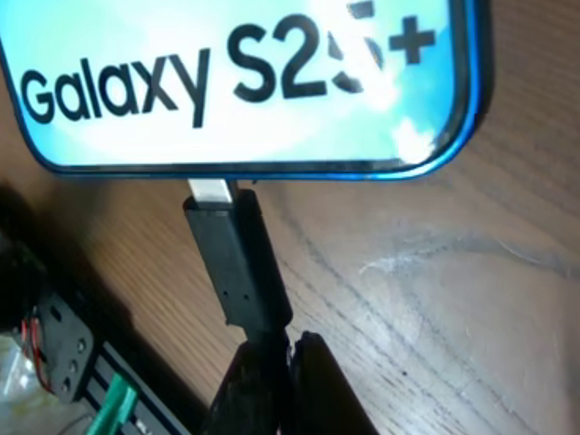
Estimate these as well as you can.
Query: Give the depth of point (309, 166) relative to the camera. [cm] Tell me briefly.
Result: Measured from the camera, point (309, 166) is 6.6 cm away.
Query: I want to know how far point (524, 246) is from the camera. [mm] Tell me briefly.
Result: From the viewpoint of this photo, point (524, 246) is 230 mm away.
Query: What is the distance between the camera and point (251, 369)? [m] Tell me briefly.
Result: Point (251, 369) has a depth from the camera of 0.079 m.
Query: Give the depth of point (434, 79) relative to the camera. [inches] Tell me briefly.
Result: Point (434, 79) has a depth from the camera of 2.2 in.
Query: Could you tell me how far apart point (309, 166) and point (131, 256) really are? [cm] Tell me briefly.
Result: A string stretched from point (309, 166) to point (131, 256) would measure 32.1 cm.
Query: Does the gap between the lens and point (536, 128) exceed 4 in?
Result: Yes.
